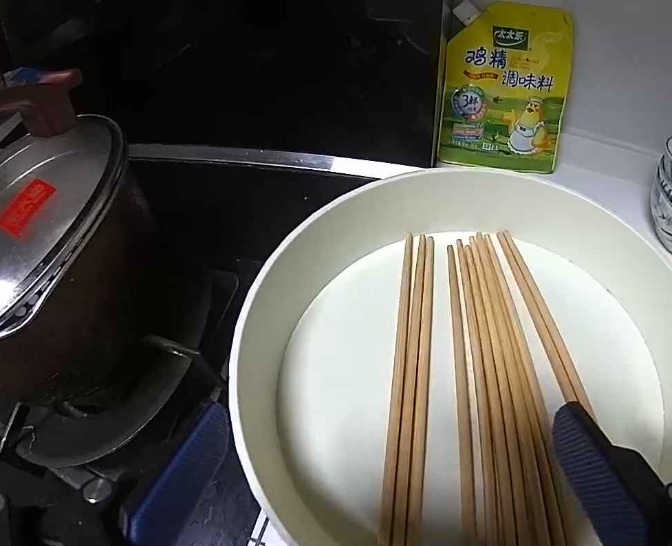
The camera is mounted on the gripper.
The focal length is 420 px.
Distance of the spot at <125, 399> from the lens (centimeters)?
The depth is 24.8cm.
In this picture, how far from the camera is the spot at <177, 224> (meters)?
It's 0.399m away.
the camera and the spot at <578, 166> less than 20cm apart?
No.
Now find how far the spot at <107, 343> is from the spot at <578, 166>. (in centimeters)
Roughly 46.8cm in a straight line.
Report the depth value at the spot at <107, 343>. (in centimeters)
22.0cm from the camera.
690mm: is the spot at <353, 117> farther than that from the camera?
No.
